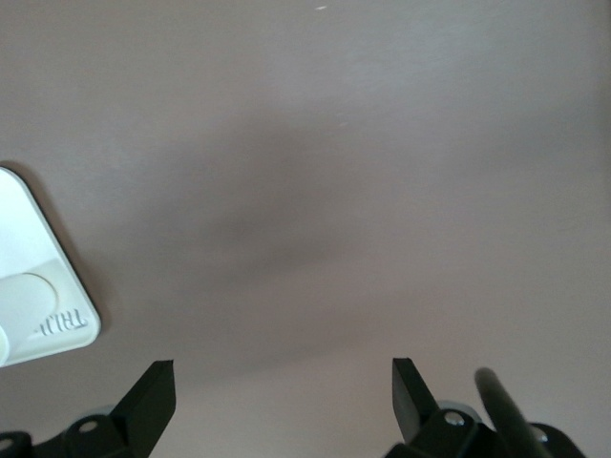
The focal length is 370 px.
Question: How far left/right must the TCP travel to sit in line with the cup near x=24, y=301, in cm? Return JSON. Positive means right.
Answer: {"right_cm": -31.2}

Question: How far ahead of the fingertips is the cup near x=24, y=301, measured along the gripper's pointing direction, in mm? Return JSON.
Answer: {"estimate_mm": 254}

